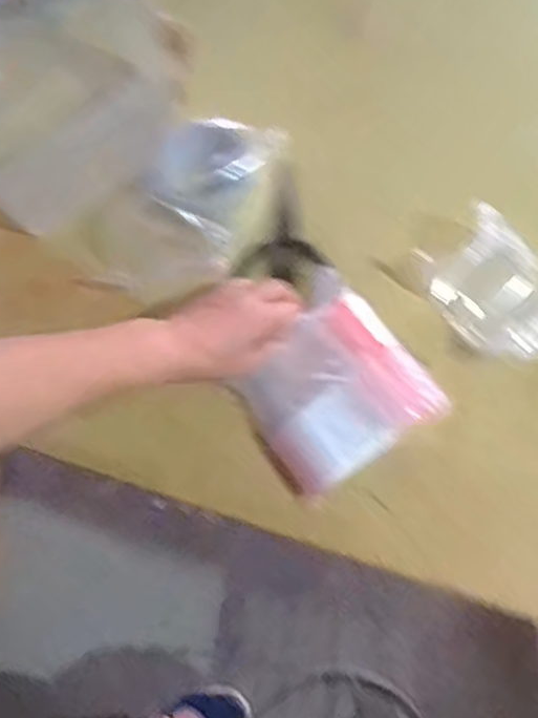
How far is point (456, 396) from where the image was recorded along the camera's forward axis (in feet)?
2.091

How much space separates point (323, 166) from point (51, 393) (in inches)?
16.77

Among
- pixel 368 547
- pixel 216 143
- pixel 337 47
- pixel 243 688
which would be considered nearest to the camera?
pixel 368 547

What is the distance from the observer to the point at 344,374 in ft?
2.019

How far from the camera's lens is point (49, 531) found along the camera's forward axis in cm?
135.7

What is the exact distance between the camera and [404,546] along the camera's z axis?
60.6 centimetres

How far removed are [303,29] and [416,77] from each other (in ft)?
0.484

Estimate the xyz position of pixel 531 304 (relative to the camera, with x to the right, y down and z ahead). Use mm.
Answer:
(254, -52, 642)

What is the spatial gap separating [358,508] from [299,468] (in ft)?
0.221

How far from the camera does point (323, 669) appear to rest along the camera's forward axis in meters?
1.247

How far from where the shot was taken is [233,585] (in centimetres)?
132.4

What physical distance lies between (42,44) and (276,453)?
502 mm

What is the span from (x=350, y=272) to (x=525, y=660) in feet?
3.067

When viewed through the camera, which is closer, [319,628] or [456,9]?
[456,9]

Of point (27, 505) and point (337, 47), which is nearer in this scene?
point (337, 47)

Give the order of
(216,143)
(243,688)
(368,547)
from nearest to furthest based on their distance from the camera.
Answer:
(368,547) → (216,143) → (243,688)

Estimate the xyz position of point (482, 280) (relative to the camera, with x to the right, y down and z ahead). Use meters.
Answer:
(0.207, -0.075, 0.643)

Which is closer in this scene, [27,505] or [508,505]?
[508,505]

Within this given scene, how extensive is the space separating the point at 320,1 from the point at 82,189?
14.85 inches

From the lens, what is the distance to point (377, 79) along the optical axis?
2.669 feet

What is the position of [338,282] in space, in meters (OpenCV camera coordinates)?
(0.065, -0.071, 0.630)

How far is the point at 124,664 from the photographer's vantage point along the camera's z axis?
51.34 inches

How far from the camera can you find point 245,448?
2.037 ft
